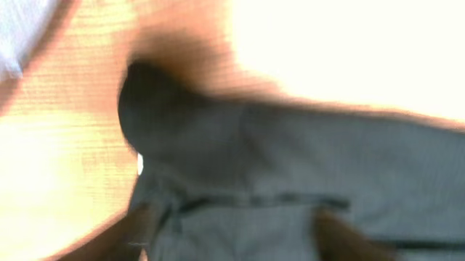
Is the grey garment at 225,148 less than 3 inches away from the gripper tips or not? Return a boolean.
false
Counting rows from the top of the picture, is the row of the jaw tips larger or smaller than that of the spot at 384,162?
larger
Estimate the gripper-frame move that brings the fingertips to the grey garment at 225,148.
left 0.2 inches, down 1.4 inches, forward 4.4 inches
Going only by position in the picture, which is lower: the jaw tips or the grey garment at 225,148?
the jaw tips
